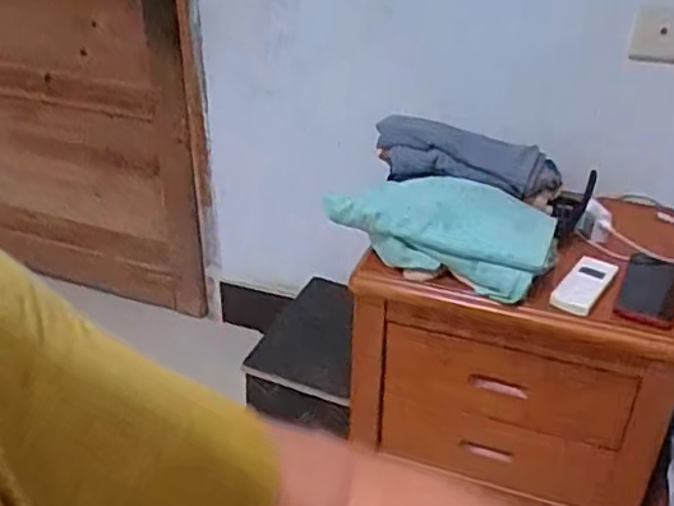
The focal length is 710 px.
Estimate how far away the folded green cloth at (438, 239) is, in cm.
108.8
